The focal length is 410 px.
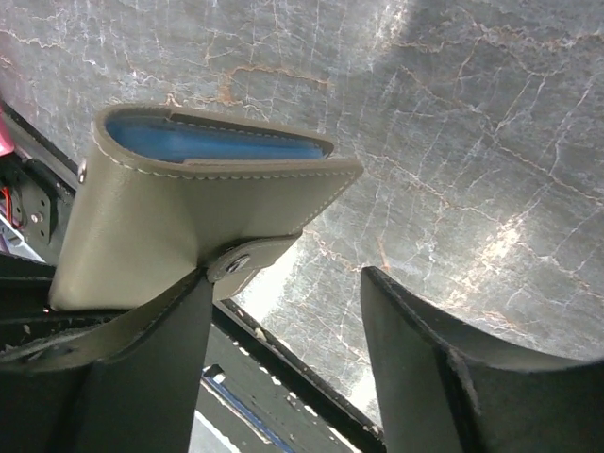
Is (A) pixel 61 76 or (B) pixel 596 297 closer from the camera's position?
(B) pixel 596 297

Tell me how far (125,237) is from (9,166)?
37.1 centimetres

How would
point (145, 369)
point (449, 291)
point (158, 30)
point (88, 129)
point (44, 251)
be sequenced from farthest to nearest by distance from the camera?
point (44, 251) > point (88, 129) > point (158, 30) > point (449, 291) > point (145, 369)

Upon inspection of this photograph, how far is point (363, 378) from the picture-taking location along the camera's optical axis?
0.265 meters

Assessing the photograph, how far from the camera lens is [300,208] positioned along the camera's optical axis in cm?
13.0

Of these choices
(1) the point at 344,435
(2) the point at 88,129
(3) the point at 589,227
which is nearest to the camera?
(3) the point at 589,227

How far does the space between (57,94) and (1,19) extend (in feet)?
0.262

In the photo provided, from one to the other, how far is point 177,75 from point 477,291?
213mm

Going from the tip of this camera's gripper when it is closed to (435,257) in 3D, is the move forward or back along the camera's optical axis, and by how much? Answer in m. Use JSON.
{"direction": "forward", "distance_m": 0.060}

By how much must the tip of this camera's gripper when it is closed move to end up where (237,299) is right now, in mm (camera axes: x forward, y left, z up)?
(151, 43, -36)

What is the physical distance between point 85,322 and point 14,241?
40.6 cm

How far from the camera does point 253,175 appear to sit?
0.106 metres

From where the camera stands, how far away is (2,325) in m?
0.116

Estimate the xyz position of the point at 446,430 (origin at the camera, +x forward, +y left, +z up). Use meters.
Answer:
(0.069, -0.025, -0.035)

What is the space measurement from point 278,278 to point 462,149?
141mm

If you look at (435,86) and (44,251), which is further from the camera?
(44,251)

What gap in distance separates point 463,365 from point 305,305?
207 mm

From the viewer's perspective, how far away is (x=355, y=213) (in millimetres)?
224

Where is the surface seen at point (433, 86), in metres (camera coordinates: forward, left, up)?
(0.180, -0.058, 0.062)

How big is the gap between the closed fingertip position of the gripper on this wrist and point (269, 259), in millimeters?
10

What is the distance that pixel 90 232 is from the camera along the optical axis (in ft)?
0.334

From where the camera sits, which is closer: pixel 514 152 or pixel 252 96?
pixel 514 152

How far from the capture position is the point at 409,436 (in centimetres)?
9.0

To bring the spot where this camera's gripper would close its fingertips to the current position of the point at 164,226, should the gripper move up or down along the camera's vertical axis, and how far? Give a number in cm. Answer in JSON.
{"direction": "up", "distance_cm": 1.8}

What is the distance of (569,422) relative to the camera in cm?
4.4

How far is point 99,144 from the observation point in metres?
0.085

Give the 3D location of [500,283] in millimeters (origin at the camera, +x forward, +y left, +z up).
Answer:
(197, -95, -27)
